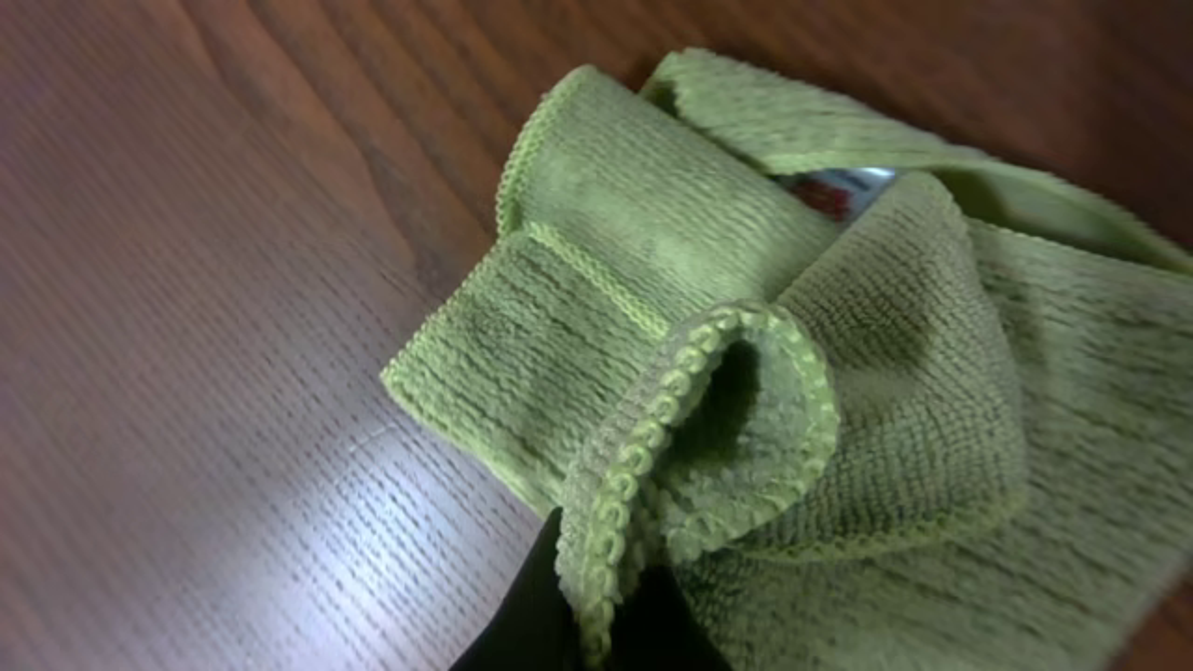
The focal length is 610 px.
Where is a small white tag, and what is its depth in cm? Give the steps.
Pixel: (839, 192)
Edges: (835, 169), (838, 220)
Size in the image = sqrt((838 - 835)^2 + (220 - 169)^2) = 51 px
True size: about 1.2 cm
Distance from the camera = focal length * true size / size in the image = 610 * 1.2 / 51 = 14.4 cm
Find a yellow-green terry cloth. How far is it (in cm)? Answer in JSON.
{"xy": [817, 403], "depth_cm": 8.6}
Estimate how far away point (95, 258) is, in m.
0.184
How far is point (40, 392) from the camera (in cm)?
18.8
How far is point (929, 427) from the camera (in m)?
0.126
